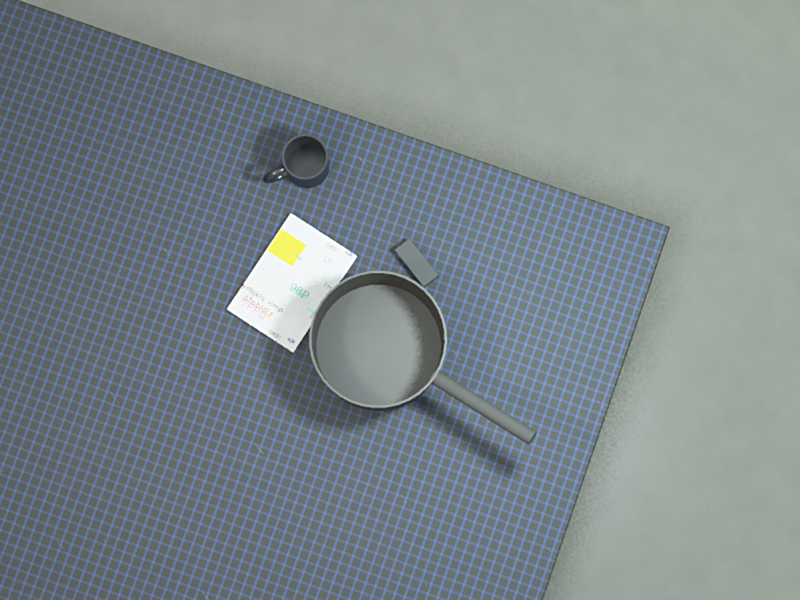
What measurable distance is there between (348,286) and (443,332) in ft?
0.529

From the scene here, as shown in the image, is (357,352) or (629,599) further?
(629,599)

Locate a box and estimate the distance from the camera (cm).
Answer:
(416,263), 304.5 cm

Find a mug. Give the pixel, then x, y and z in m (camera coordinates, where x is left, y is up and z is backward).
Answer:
[302,162], at (0.148, 0.209, -3.082)

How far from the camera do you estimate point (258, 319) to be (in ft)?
9.996

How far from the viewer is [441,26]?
386.3 centimetres

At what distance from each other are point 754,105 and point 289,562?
1405 millimetres

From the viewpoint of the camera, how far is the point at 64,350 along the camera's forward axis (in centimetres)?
305.0

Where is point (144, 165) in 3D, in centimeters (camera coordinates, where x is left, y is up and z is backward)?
(38.9, 20.5, -308.5)

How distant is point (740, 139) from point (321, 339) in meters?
1.156

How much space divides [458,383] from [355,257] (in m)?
0.272

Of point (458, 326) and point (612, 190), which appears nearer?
point (458, 326)

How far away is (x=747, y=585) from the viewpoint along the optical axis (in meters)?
3.735

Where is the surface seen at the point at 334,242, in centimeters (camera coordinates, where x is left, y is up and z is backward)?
(9.9, 8.7, -306.2)

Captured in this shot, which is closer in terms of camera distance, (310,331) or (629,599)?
(310,331)

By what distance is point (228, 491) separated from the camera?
302.5 cm

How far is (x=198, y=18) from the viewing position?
3864 mm

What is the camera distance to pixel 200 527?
118.83 inches

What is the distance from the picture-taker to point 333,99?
384.5 centimetres
